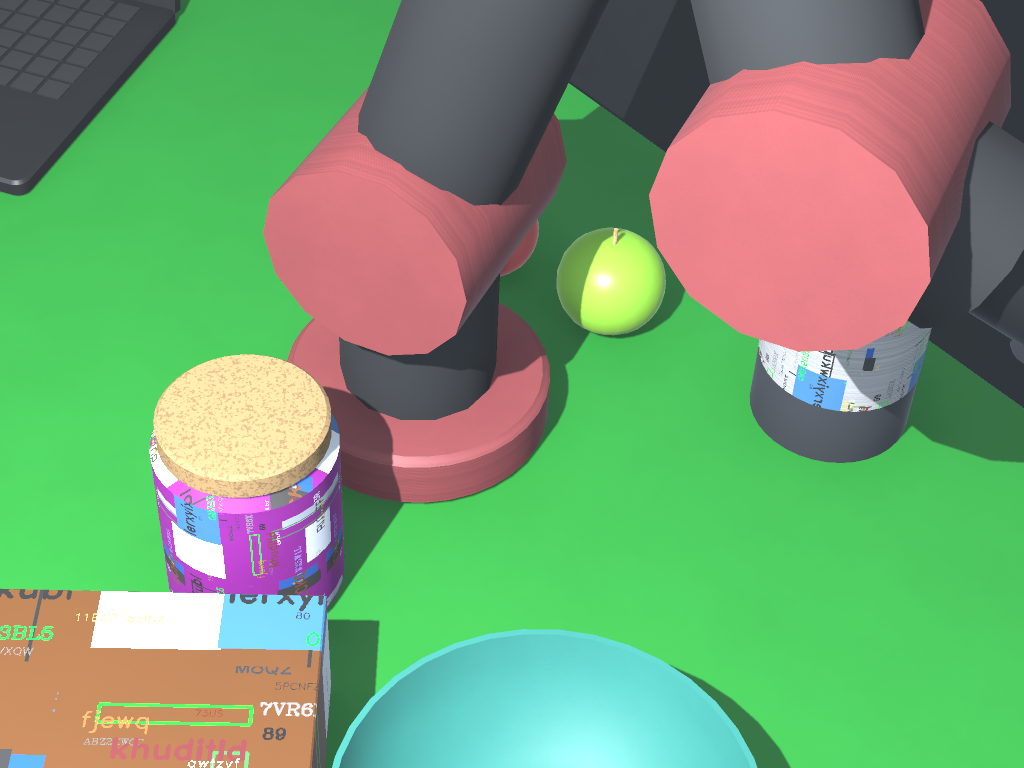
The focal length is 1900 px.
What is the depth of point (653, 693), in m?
0.867
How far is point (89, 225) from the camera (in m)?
1.151
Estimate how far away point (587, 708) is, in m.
0.880
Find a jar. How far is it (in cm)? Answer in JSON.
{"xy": [249, 480], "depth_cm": 85.3}
